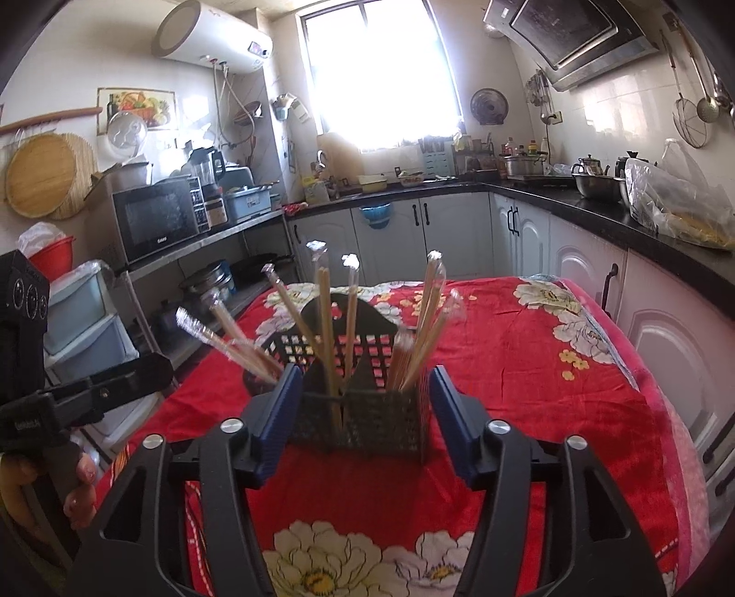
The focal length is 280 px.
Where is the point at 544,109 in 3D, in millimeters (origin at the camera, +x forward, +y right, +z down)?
(1276, 1204, -1303)

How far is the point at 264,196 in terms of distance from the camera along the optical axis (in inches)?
62.65

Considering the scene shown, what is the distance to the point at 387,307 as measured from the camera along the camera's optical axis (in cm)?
54.6

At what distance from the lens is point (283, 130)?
1860 mm

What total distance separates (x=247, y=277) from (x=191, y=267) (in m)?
0.345

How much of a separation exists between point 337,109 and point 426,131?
0.759 meters

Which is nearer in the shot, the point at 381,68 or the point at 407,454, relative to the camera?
the point at 407,454

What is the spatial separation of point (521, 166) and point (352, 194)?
1.236 m

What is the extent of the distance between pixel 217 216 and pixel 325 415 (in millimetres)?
1229

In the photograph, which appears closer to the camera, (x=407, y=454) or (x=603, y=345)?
(x=407, y=454)

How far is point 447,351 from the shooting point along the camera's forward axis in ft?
1.341

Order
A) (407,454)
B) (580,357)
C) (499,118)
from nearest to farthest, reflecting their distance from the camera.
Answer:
(407,454) < (580,357) < (499,118)

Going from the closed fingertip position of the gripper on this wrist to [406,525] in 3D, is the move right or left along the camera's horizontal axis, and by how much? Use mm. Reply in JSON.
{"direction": "right", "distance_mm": 36}

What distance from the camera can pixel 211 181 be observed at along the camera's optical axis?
113.8 cm

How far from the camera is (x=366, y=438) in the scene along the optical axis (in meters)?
0.261

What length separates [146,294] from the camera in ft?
3.482

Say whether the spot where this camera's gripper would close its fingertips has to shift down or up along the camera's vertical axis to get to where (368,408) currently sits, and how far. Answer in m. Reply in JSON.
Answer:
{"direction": "down", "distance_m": 0.057}

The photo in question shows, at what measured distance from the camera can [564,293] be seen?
47.2cm

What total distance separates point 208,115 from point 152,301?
129.0 cm

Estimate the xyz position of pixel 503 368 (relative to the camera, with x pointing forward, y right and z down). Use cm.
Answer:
(34.0, 18.5, 9.0)

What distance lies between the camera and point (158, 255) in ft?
2.708

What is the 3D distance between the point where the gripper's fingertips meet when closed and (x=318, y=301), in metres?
0.167

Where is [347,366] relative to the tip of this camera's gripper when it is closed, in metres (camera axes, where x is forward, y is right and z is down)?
(0.170, -0.021, 0.033)

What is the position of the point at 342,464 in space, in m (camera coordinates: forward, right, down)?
(0.269, -0.026, 0.176)

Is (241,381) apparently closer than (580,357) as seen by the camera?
No

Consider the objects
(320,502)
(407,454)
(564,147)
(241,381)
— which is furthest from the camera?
(564,147)

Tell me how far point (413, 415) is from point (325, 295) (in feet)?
0.459
